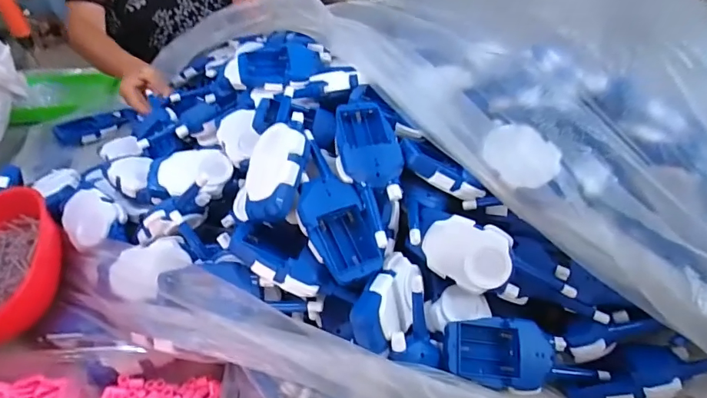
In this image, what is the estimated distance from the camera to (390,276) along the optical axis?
426mm

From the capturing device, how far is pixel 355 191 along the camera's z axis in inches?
18.07

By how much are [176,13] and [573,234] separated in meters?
1.036

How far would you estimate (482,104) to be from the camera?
20.68 inches

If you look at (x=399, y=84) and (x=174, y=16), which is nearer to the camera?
(x=399, y=84)

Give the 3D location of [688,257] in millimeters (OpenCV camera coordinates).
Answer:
(289, 51, 392)

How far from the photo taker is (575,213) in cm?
43.1

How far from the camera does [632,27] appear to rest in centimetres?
57.0

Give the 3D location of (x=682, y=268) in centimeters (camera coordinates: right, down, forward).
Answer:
(28.6, 6.0, 39.5)

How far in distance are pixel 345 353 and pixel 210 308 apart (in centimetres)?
14.0

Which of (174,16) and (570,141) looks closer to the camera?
(570,141)

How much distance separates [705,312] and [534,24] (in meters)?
0.460

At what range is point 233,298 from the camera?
17.32 inches

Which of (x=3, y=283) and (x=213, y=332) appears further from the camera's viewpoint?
(x=3, y=283)

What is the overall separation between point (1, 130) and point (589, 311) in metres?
0.959

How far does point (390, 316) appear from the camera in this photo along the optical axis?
419 millimetres

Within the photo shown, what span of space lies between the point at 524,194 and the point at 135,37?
1.011 meters

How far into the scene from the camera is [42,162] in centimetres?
81.5

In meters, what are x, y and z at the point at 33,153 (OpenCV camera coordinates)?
(-0.579, -0.083, 0.822)

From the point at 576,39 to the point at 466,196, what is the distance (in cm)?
31.4

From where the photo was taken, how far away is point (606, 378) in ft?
1.466

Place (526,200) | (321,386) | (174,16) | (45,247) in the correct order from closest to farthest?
(321,386) → (526,200) → (45,247) → (174,16)

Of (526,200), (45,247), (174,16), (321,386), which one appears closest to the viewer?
(321,386)
